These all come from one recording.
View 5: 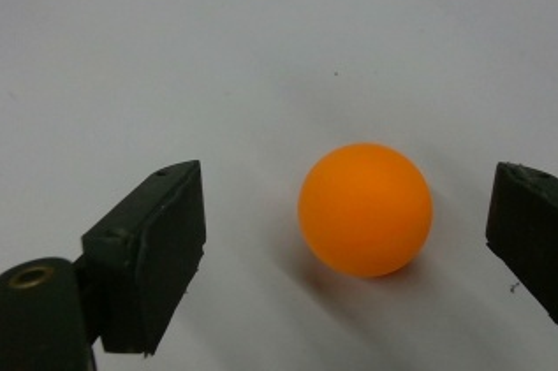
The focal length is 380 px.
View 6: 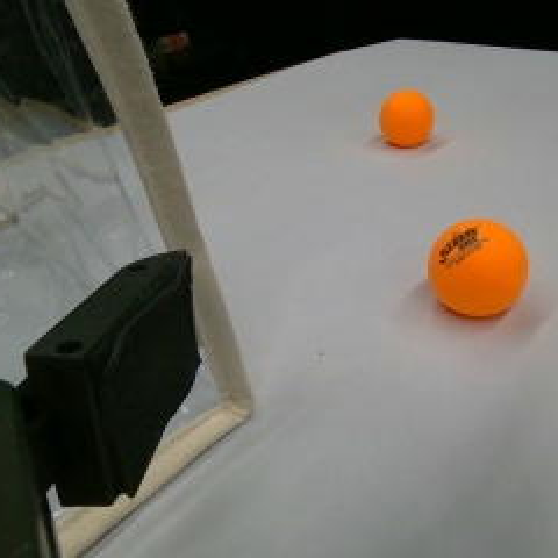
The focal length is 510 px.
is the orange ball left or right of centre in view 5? Right
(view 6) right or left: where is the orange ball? Right
